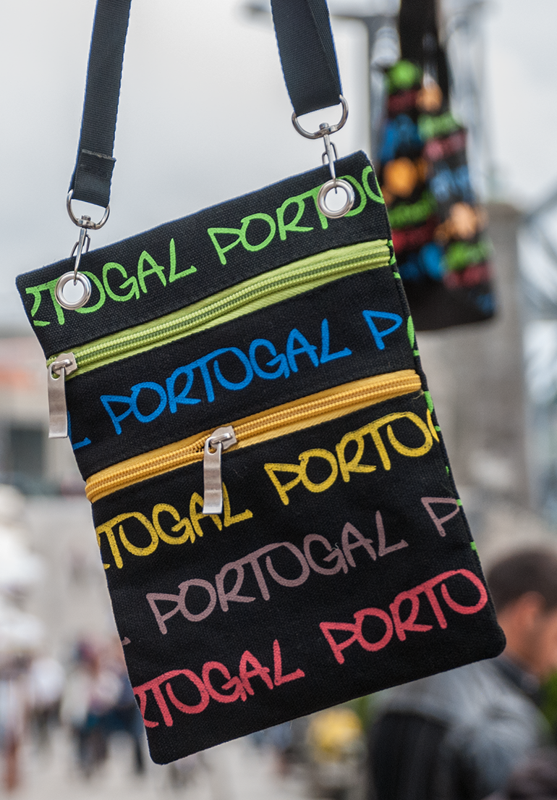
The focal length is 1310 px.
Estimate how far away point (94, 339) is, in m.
0.647
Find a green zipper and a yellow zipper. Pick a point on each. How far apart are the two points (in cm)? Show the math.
Green zipper: pixel (234, 304), depth ≈ 63.6 cm
Yellow zipper: pixel (256, 429), depth ≈ 63.1 cm
Offset in the image plane ≈ 6.2 cm
Depth offset = 63.6 − 63.1 = 0.5 cm
Distance = √(offset in the image plane² + depth offset²) = √(6.2² + 0.5²) = 6.2 cm
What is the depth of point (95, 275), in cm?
64.9
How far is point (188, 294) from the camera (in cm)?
64.3
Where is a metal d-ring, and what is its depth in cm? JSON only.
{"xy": [325, 127], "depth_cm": 60.1}
